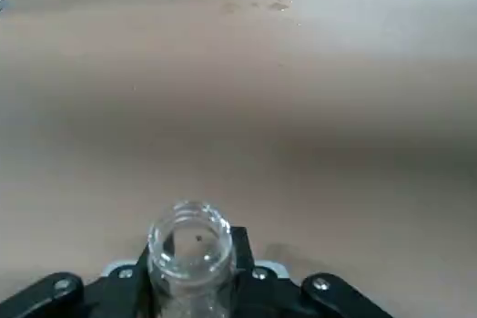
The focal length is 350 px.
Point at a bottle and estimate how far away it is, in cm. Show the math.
Pixel: (196, 312)
Opposite edges: (149, 272), (233, 272)
Span in the image = 233 - 149 = 84 px
Physical span ≈ 2.8 cm
Distance from the camera = focal length * physical span / span in the image = 350 * 2.8 / 84 = 11.7 cm
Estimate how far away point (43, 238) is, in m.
0.178
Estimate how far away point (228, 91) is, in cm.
27.5
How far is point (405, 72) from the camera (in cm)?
29.9
